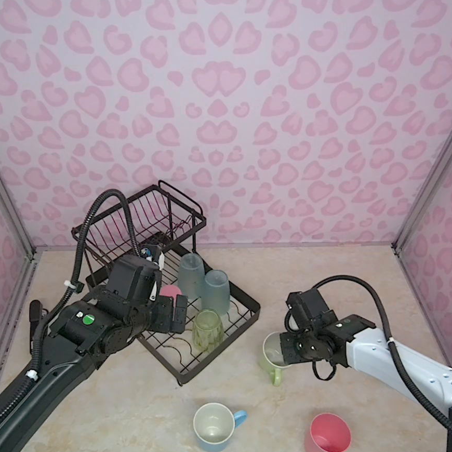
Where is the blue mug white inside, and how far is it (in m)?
(214, 424), 0.860 m
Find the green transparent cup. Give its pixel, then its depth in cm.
(208, 329), 91.7 cm
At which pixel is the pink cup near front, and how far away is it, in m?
(328, 437), 0.848 m
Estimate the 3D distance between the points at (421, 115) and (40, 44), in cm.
89.1
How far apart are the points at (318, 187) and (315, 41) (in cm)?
37.9
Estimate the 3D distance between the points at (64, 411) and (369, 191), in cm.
100.1
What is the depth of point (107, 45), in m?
0.834
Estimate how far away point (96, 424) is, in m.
0.878
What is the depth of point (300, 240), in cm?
125.6
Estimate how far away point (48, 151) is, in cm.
100.7
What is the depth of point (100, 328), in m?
0.495
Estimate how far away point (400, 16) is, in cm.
79.1
